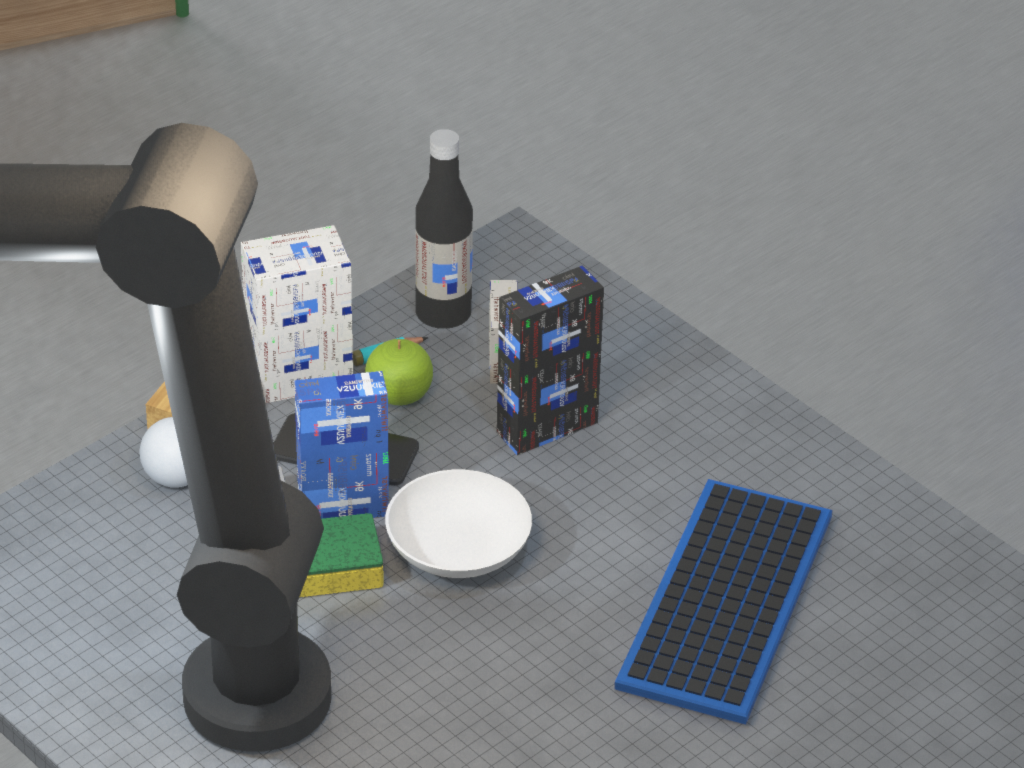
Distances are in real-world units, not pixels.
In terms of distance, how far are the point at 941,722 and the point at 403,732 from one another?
0.506 meters

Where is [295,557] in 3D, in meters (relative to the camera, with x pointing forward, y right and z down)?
(3.033, -0.194, 0.156)

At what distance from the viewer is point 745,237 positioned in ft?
16.308

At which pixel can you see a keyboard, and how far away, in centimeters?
[724,601], 327.1 centimeters

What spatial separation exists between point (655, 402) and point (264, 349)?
410mm

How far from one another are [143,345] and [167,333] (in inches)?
75.74

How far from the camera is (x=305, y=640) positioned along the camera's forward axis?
3197 millimetres

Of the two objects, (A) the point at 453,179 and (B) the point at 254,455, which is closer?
(B) the point at 254,455

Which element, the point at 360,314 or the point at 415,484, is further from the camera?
the point at 360,314

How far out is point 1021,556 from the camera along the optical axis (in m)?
3.350

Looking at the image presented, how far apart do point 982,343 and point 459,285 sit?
1.433 m

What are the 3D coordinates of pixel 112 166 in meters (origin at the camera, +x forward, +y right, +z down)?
(2.823, -0.333, -0.182)

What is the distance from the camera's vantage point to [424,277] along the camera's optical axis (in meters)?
3.559

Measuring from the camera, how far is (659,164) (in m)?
5.099

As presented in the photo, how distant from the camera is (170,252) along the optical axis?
2.766m

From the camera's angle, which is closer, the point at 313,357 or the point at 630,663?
the point at 630,663

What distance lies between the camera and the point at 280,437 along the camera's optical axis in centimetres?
345.0

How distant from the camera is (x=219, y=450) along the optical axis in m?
2.927

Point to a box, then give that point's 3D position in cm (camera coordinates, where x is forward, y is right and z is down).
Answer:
(549, 359), at (338.6, 3.8, -2.5)
